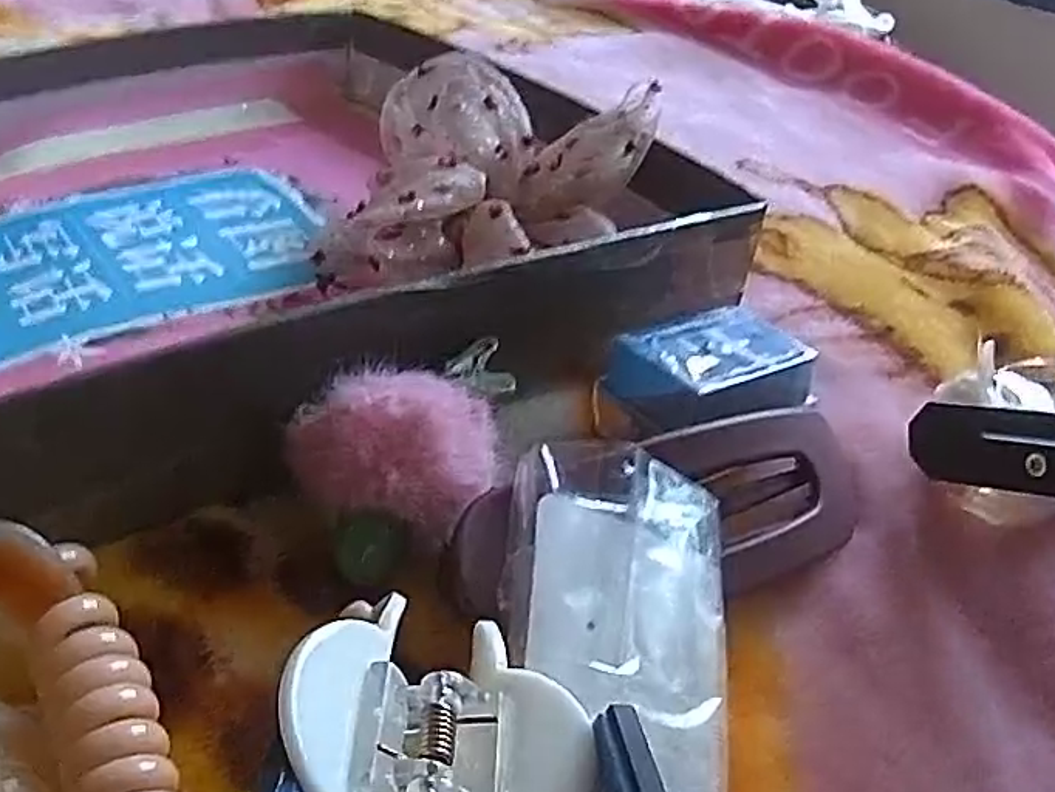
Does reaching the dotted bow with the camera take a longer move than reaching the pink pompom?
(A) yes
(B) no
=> A
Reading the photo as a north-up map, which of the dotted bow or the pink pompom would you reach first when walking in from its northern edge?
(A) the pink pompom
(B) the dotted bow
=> B
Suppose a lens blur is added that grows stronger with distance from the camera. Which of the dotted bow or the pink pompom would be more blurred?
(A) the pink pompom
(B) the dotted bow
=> B
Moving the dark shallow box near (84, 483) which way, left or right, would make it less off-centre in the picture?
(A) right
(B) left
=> A
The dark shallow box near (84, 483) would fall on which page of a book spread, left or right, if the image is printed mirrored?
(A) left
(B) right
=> B
